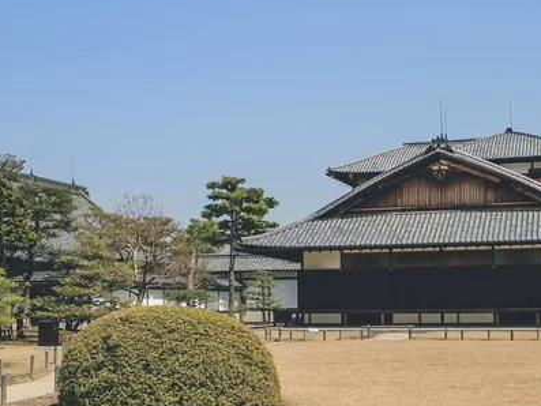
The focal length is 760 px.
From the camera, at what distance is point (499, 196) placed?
122 ft

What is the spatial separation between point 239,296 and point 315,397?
3470cm

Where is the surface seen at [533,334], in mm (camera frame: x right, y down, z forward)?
(9973, 4994, 29236)

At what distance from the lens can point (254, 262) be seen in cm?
4949

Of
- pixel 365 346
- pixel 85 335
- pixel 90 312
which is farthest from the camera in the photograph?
pixel 90 312

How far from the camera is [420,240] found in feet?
114

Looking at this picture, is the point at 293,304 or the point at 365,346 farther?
the point at 293,304

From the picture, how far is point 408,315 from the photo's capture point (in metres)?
35.7

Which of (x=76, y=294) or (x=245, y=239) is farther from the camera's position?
(x=245, y=239)

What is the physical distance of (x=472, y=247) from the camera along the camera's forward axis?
34.8 metres

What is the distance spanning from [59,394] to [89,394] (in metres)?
0.92

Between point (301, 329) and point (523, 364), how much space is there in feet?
55.4

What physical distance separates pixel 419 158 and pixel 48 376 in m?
23.8

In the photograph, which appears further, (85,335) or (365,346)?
(365,346)

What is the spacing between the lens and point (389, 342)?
27180mm

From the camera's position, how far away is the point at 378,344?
87.1 ft

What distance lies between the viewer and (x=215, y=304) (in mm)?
46022

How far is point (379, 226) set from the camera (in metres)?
37.3

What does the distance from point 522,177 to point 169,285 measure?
17823mm

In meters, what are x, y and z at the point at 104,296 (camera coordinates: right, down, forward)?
(-6.78, 3.81, 30.89)

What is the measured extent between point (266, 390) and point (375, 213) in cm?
2809

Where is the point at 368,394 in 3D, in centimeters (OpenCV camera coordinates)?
(178, 347, 1385)

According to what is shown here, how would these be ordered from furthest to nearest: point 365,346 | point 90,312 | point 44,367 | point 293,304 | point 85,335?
point 293,304 > point 90,312 > point 365,346 > point 44,367 > point 85,335
